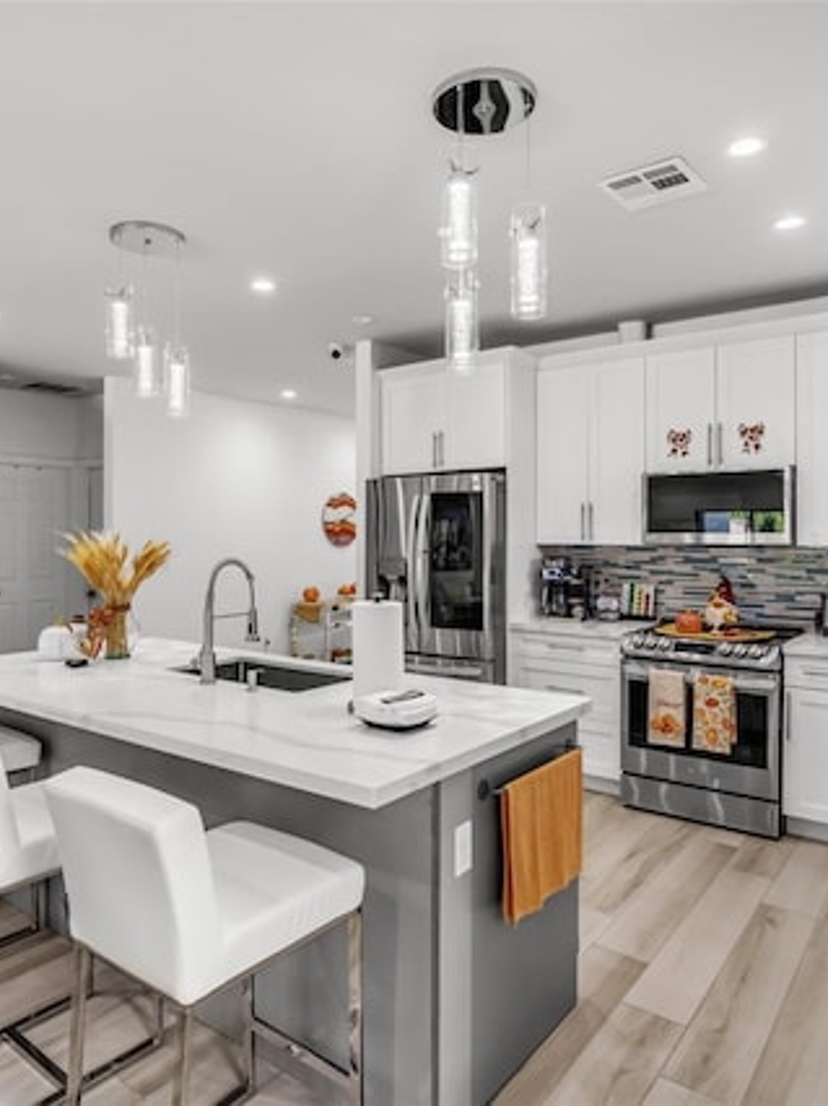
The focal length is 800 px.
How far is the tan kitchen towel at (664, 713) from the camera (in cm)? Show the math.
Edges: (668, 669), (666, 747)
Real size ≈ 38.1 cm
Size in the image = √((668 − 666)² + (747 − 669)²) = 78 px
Distance = focal length × real size / size in the image = 800 × 38.1 / 78 = 390.8 cm
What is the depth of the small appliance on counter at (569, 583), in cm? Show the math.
Edges: (565, 556), (565, 618)
Real size ≈ 36.7 cm
Size in the image = 618 − 556 = 62 px
Distance = focal length × real size / size in the image = 800 × 36.7 / 62 = 473.5 cm
